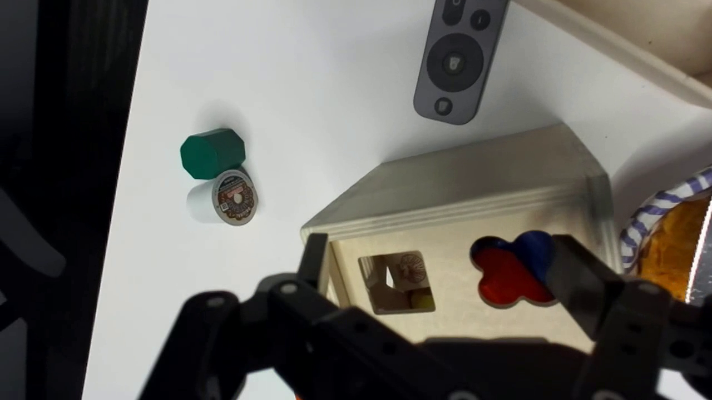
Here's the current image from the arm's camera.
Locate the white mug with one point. Not in frame.
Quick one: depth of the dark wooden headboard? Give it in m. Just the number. No dark wooden headboard in view.
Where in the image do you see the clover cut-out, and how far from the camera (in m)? column 508, row 273, 0.268 meters
